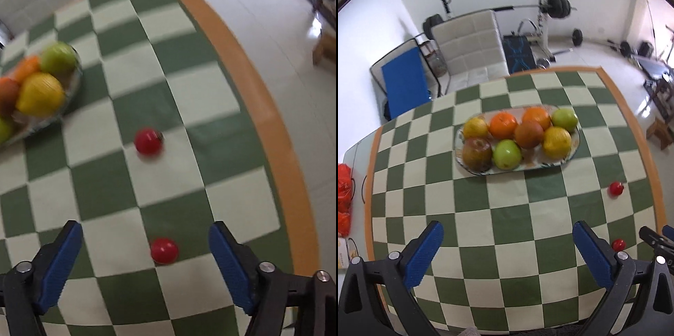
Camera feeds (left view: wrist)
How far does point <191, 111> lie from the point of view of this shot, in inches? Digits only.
10
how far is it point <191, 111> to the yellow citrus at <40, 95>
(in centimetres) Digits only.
19
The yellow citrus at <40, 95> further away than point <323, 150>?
no
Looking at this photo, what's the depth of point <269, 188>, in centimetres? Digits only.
23
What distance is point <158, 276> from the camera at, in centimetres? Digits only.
23
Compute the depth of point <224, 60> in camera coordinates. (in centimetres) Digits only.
26
